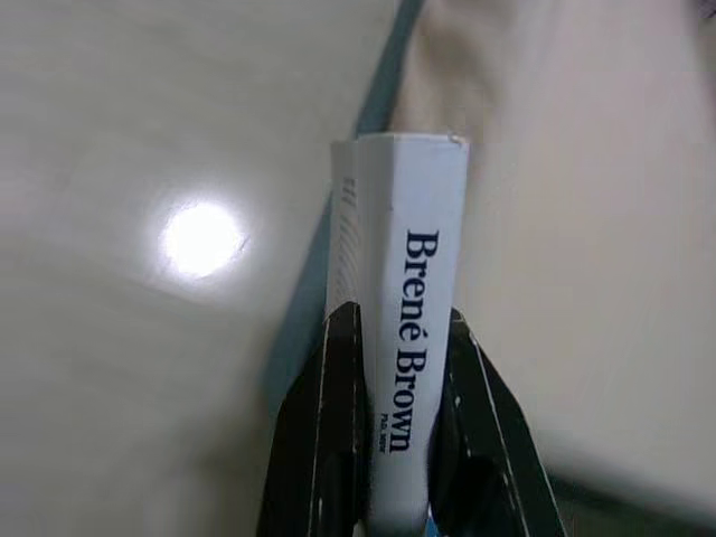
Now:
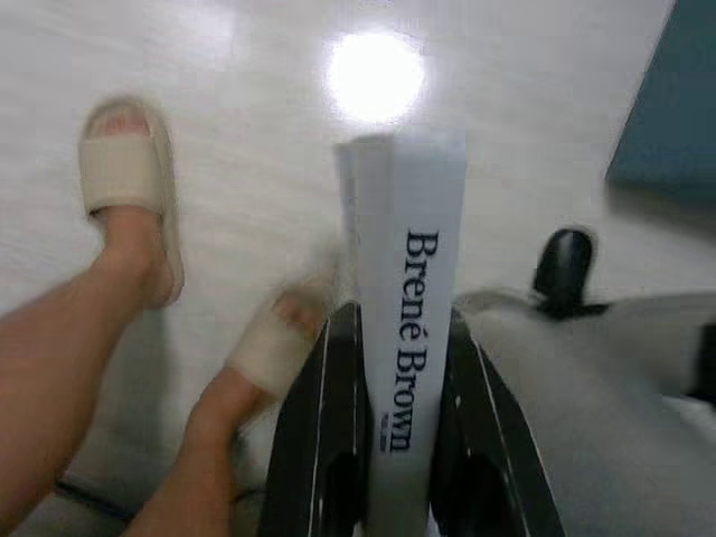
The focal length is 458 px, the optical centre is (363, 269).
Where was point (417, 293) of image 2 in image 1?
moved
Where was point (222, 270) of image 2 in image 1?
out of view
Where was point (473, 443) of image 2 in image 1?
on the gripper
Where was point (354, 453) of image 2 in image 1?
on the gripper
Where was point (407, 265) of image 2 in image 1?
moved
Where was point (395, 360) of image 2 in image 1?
moved
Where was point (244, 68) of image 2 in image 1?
out of view
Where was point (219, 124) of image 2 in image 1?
out of view
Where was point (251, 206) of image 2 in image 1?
out of view
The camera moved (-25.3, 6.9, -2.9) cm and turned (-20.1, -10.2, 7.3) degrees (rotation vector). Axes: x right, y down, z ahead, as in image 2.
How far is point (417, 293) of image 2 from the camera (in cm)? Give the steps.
In image 1: it moved, so can't triangulate
Depth ≈ 6.8 cm
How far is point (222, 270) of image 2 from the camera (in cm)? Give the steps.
In image 1: out of view, so can't triangulate
Depth ≈ 59.2 cm
